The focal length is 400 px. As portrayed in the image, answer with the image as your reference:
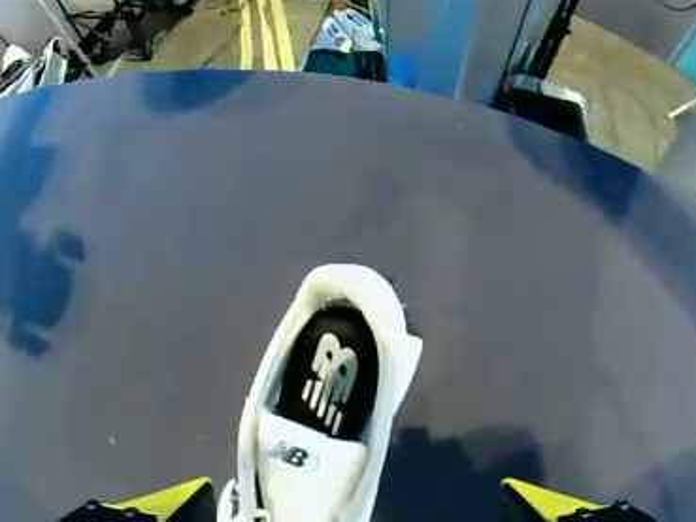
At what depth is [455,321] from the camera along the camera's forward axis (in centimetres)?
29.3

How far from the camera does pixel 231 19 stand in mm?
1636

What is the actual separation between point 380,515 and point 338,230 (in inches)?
8.79

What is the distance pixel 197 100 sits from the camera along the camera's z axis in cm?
39.6

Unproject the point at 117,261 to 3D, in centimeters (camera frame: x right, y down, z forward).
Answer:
(-21.5, -0.9, 33.2)

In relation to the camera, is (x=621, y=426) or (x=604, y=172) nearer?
(x=621, y=426)

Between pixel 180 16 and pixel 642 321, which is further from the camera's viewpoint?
pixel 180 16

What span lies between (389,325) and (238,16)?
199.9 cm

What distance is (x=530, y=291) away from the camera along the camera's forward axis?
0.30 meters

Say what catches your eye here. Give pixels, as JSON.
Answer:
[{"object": "white lace-up sneaker", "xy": [315, 440]}]

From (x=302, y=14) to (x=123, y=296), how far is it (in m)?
1.76

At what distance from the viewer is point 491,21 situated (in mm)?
543

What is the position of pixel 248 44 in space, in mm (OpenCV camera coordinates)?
(-432, -971, 1536)

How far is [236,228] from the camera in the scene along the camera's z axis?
1.091ft

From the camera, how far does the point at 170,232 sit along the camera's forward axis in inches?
13.25

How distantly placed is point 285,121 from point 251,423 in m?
0.29

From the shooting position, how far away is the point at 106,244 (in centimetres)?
34.0

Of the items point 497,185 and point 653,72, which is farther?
point 653,72
